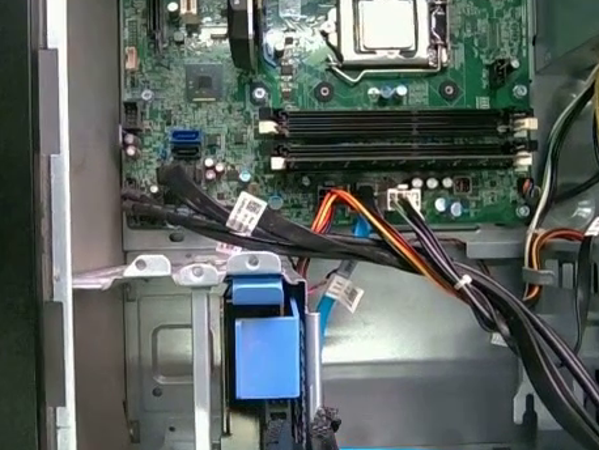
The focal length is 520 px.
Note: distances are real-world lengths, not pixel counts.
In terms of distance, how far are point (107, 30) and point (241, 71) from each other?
78mm

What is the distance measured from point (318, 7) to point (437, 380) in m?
0.24

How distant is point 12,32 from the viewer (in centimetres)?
14.5

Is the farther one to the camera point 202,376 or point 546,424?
point 546,424

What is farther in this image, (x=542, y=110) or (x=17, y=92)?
(x=542, y=110)

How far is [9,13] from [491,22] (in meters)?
0.27

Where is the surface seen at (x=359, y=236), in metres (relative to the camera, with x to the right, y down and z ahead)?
(0.030, 0.006, 0.270)

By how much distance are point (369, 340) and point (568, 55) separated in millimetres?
203

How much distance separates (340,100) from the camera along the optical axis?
0.31m

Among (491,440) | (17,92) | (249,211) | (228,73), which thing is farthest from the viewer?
(491,440)

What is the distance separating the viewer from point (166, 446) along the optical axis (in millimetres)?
308

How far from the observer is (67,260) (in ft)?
0.50

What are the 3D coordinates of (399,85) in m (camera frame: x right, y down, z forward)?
(0.059, -0.083, 0.314)

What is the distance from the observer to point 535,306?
30.6 centimetres

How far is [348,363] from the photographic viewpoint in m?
0.33

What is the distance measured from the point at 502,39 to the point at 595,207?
11.8 cm

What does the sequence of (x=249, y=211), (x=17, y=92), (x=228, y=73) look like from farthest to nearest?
(x=228, y=73)
(x=249, y=211)
(x=17, y=92)

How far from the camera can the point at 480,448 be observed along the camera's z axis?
0.33m

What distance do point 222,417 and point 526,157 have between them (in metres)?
0.22

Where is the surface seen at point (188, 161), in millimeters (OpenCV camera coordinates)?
(-65, -37, 303)

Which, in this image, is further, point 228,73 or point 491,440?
point 491,440

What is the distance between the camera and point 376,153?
30.2 cm

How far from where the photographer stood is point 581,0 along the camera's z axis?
290 millimetres
